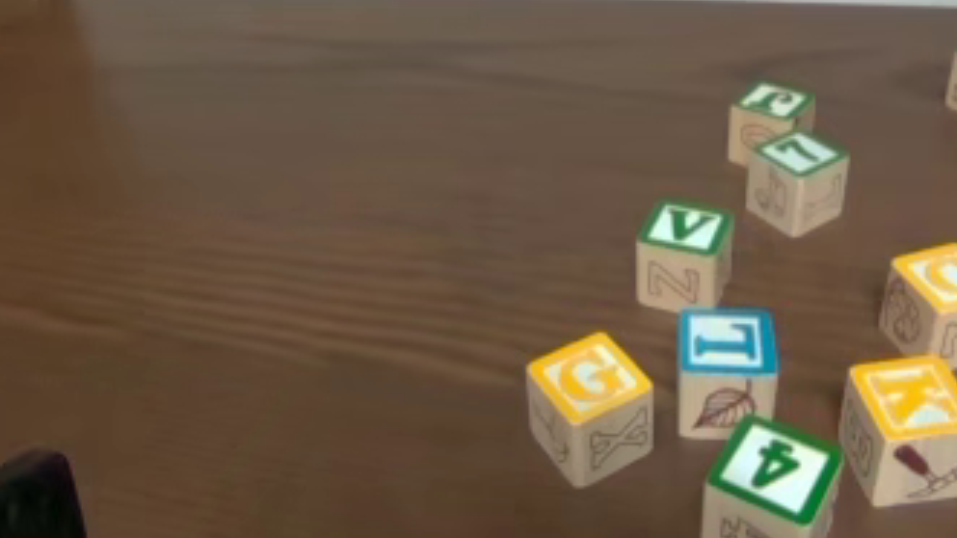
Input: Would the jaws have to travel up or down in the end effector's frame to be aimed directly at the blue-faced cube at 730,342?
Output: down
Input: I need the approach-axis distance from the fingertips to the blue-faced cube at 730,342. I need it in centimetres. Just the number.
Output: 17.6
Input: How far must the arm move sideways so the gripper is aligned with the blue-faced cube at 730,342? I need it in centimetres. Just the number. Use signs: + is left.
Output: -6.7
